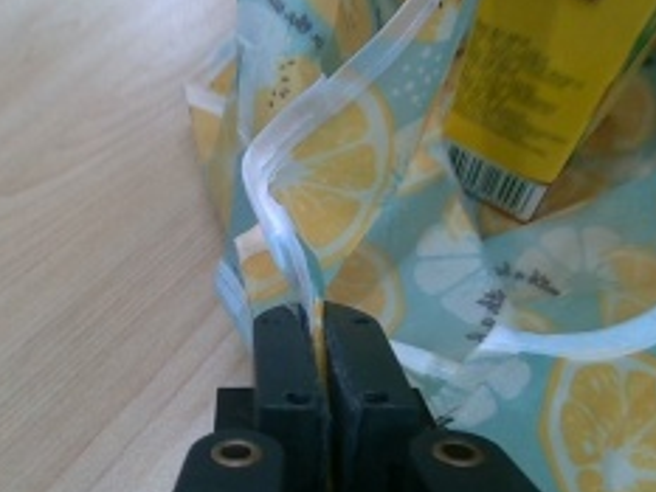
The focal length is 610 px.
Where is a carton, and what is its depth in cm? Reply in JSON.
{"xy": [556, 80], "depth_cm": 16.8}
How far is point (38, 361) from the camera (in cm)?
21.6
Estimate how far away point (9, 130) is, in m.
0.263
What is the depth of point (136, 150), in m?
0.251
